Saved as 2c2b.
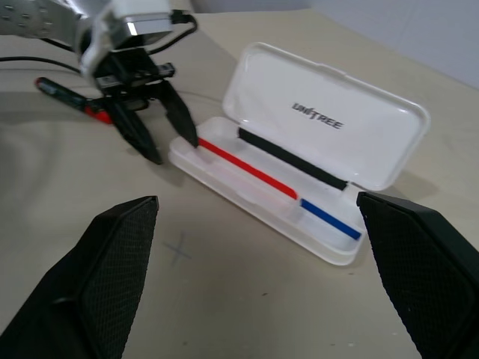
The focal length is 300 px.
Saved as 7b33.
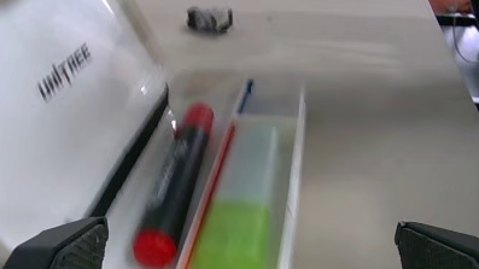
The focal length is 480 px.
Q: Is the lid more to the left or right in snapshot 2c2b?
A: Right.
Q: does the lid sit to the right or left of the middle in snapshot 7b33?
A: Left.
